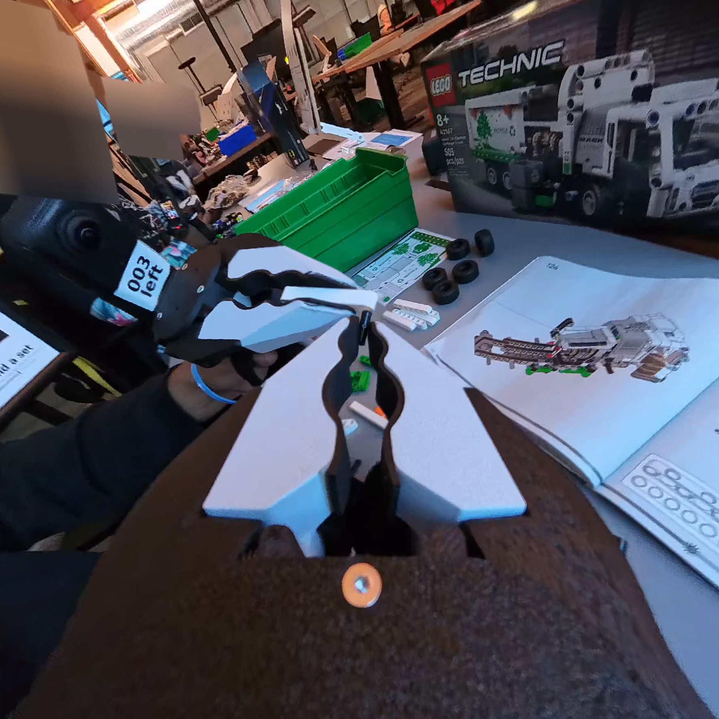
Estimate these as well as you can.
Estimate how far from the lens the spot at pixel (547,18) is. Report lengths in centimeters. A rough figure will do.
Measured from the camera, the spot at pixel (547,18) is 27cm away.

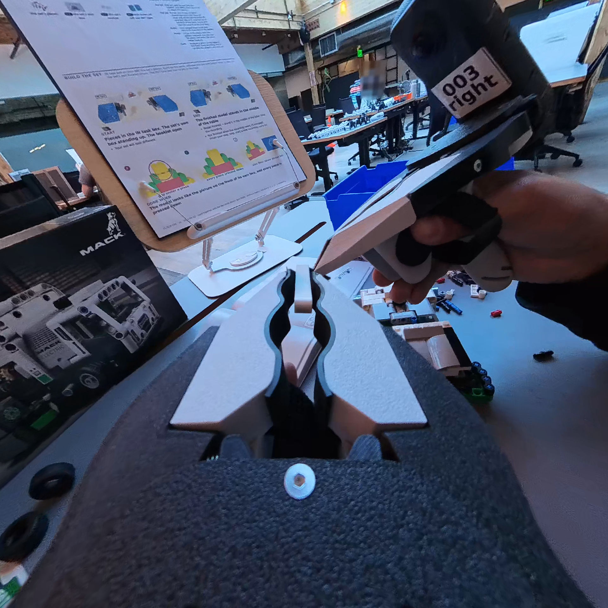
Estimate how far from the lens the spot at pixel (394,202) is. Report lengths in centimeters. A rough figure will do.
Measured from the camera, the spot at pixel (394,202) is 14cm away.

